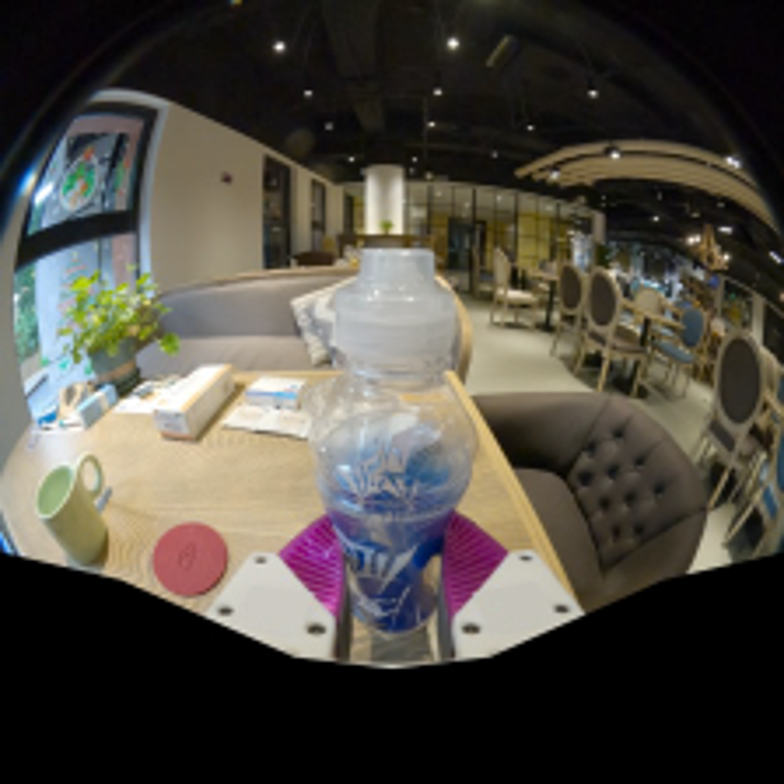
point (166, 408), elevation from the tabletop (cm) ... 5.1
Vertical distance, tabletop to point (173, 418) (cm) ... 3.8
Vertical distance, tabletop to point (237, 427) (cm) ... 0.0
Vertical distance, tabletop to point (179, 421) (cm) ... 3.4
